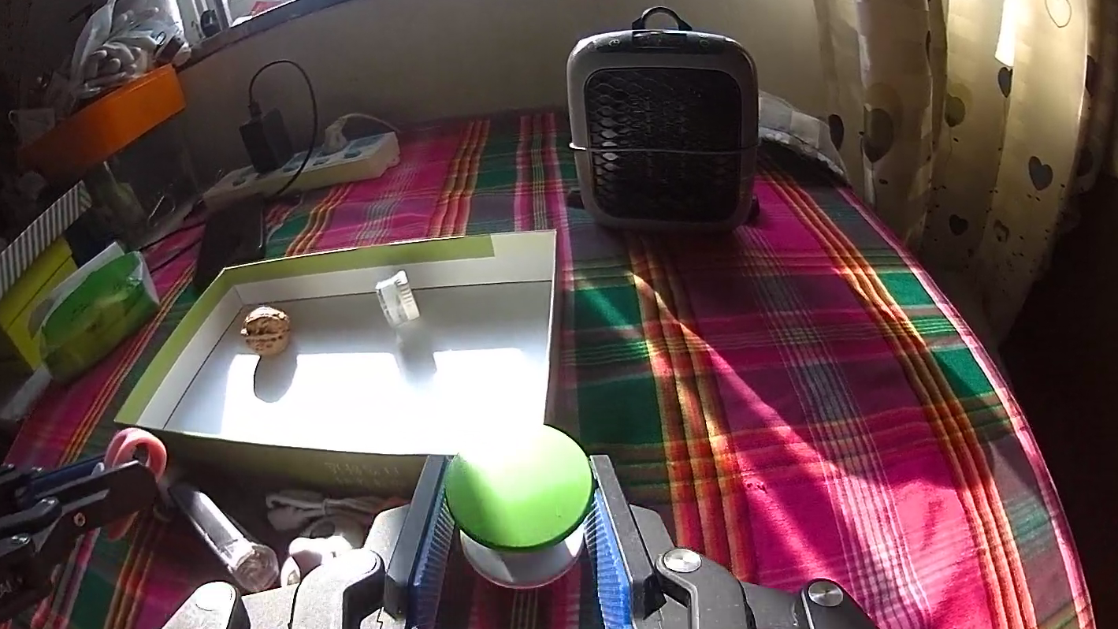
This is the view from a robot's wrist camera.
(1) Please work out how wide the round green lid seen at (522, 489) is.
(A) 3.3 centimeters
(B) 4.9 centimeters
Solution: A
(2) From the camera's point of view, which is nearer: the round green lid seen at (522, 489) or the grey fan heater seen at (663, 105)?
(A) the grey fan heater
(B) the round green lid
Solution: B
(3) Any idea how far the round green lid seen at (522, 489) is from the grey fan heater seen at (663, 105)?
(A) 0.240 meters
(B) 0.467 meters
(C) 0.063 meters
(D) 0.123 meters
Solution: A
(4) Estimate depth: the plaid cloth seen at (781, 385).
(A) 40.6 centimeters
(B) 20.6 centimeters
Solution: B
